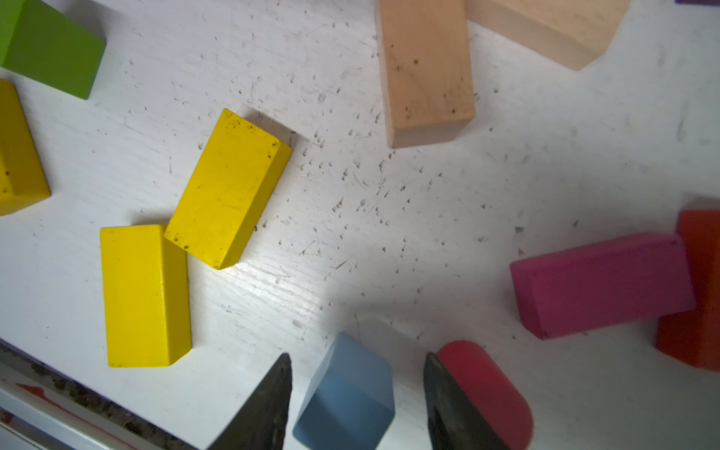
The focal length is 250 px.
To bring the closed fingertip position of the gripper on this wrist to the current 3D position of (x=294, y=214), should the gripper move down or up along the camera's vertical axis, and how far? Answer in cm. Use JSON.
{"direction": "up", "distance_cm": 5.4}

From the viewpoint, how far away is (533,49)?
4.47 inches

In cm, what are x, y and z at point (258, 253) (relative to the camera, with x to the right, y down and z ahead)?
(-4.9, 1.4, 12.5)

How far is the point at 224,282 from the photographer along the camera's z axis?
0.413 feet

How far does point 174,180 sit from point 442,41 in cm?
13.3

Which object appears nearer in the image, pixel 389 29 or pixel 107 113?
pixel 389 29

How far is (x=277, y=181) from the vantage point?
0.122m

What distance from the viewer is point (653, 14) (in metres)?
0.111

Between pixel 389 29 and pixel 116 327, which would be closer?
pixel 389 29

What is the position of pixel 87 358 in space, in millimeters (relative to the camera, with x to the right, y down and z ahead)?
(-140, 66, 131)

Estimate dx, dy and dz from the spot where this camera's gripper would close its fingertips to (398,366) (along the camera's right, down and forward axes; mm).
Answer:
(19, 14, 26)

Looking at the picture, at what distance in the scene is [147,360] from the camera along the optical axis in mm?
113

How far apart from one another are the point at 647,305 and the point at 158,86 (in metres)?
0.236

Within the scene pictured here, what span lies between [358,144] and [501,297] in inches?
3.76

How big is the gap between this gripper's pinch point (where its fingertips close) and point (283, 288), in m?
0.051

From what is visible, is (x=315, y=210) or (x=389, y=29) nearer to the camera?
(x=389, y=29)

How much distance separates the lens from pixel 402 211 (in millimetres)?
120

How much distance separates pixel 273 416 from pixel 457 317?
0.280 feet

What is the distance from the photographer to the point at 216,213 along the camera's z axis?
0.110 metres

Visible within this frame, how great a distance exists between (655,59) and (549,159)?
0.061m

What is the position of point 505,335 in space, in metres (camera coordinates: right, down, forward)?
(0.069, 0.049, 0.118)

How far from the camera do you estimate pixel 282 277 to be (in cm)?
12.4

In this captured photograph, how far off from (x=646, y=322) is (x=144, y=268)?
22.8 cm

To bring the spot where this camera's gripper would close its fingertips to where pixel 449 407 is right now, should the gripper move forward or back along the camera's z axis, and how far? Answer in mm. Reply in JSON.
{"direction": "back", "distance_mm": 24}

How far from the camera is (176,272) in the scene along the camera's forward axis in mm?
119
